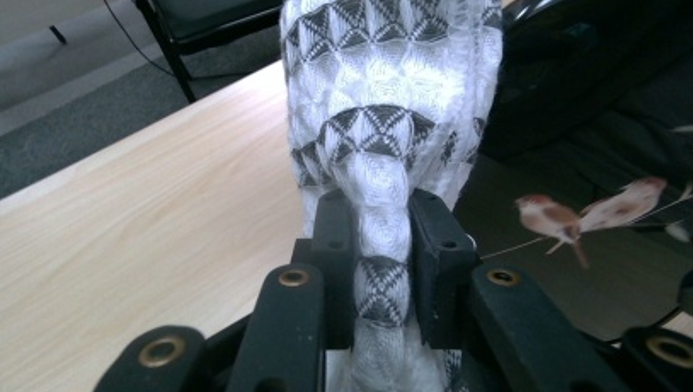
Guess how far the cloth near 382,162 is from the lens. around 89 millimetres
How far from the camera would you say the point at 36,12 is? around 1104 millimetres
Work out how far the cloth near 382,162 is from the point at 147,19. around 979 millimetres
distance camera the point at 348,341 around 77 millimetres
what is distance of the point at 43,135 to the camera around 1216 millimetres
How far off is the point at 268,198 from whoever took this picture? around 352 millimetres
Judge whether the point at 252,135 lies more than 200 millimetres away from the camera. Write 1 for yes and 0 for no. 1
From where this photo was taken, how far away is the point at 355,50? around 97 millimetres
